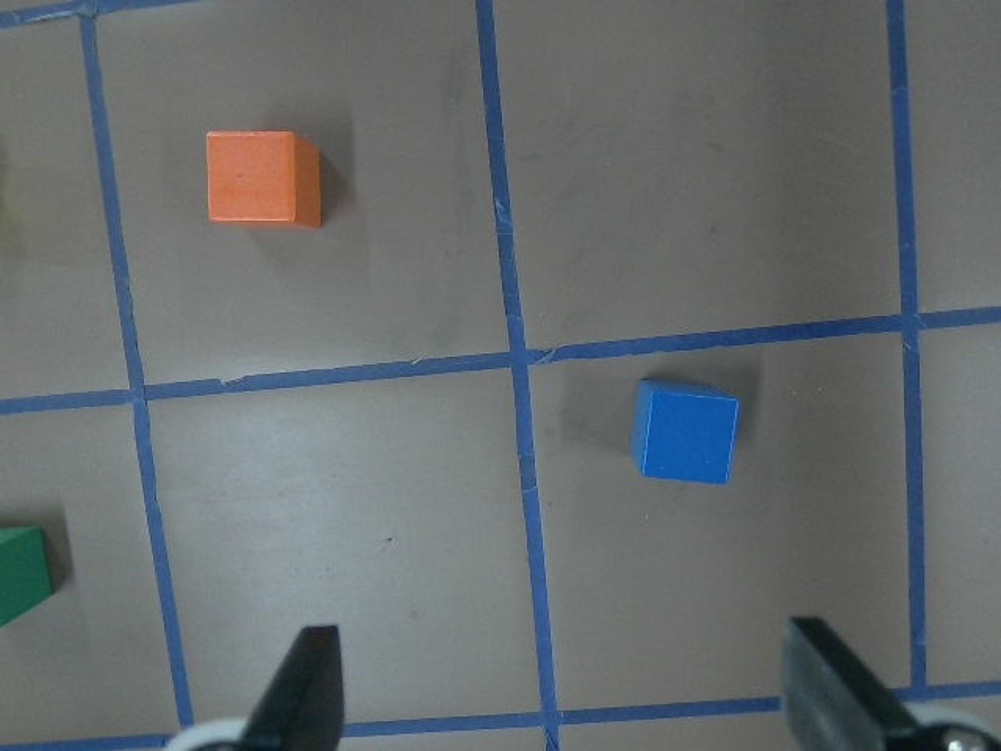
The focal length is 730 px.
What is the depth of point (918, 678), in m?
0.462
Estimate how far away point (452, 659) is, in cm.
47.6
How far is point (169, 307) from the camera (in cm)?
45.9
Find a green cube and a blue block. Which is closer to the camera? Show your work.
Green cube: pixel (25, 585), depth ~ 46.0 cm
Blue block: pixel (685, 423), depth ~ 39.7 cm
Depths: 39.7 < 46.0
Answer: blue block
